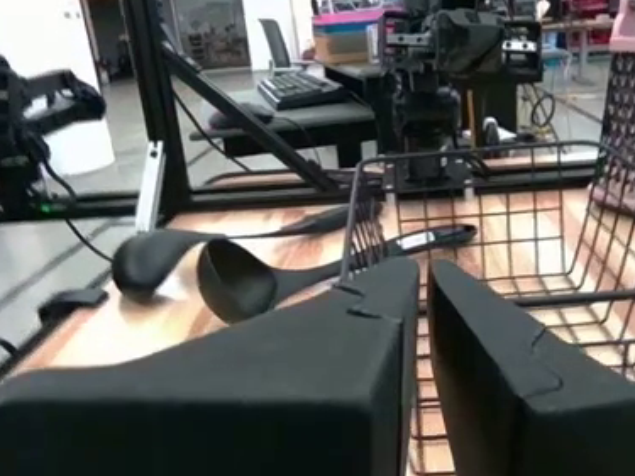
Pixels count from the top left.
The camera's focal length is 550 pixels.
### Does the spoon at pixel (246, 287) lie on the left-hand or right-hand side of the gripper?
The spoon at pixel (246, 287)? left.

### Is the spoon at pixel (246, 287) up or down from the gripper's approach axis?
Move the gripper down.

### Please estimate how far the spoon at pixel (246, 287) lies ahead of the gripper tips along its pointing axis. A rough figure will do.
Something like 34 centimeters.

